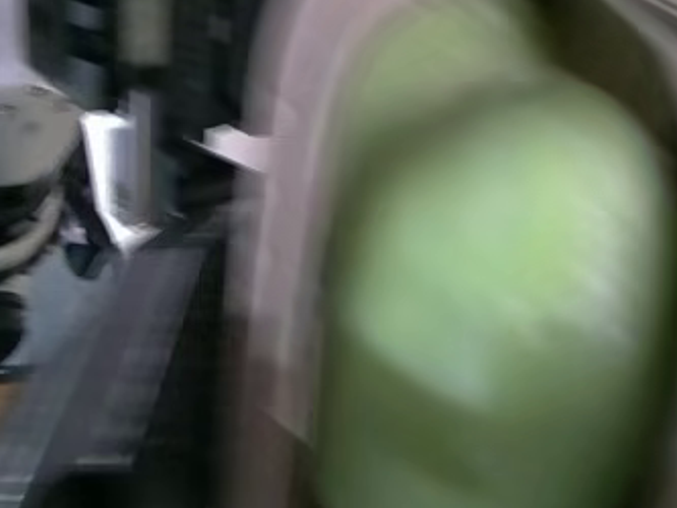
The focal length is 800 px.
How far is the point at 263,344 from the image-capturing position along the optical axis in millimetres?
65

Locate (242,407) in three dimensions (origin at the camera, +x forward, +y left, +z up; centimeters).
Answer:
(6.7, 0.8, -1.2)

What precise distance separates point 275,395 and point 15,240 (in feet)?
0.905

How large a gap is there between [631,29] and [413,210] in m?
0.024

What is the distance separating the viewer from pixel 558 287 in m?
0.058

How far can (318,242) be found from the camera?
0.064 meters

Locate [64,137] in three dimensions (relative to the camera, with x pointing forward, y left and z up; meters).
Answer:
(0.278, 0.095, 0.041)

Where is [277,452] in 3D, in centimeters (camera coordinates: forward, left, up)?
(6.6, 0.5, -1.6)

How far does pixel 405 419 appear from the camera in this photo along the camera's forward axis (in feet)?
0.202

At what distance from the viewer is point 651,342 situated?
58mm

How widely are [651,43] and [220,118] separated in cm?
9.1

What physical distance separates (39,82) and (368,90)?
0.107 meters

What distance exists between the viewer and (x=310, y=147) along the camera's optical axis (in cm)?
6.1

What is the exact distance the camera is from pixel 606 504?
0.062 meters

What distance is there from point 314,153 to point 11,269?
0.965 ft

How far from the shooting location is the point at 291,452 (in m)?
0.066

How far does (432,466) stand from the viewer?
0.062 m

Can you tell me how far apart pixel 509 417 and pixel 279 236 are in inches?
0.88
